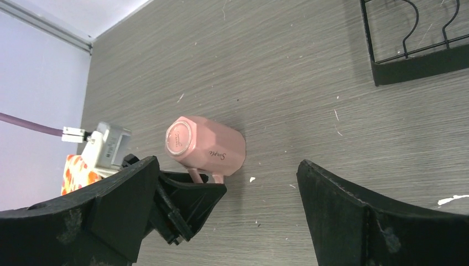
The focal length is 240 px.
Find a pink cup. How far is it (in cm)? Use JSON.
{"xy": [206, 145], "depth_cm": 31.5}
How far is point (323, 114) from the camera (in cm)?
33.1
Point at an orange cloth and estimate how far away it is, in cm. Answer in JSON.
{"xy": [78, 177], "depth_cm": 57.7}
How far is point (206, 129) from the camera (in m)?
0.32
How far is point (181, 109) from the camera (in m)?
0.49
